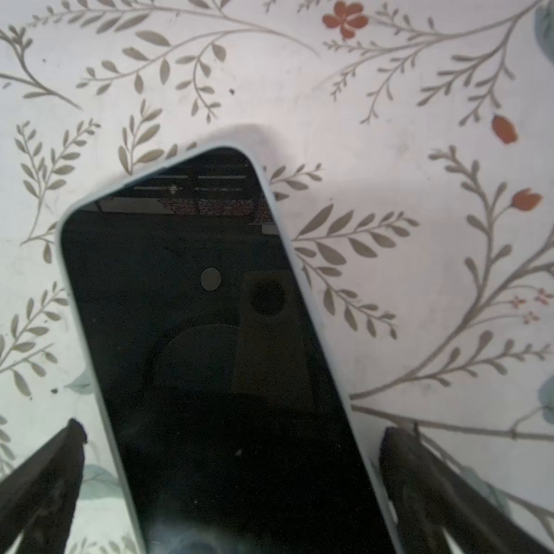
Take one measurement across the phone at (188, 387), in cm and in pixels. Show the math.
True span ≈ 7.7 cm
Edges: (103, 417), (319, 342)
Apparent span = √((319 - 103)² + (417 - 342)²) = 229 px
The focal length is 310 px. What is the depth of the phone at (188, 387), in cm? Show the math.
Depth = focal length × true span / apparent span = 310 × 7.7 / 229 = 10.4 cm
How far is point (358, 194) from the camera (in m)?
0.111
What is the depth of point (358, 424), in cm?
10.4
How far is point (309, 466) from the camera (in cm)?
9.7
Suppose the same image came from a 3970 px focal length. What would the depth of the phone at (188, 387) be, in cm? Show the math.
Depth = focal length × true span / apparent span = 3970 × 7.7 / 229 = 133.5 cm
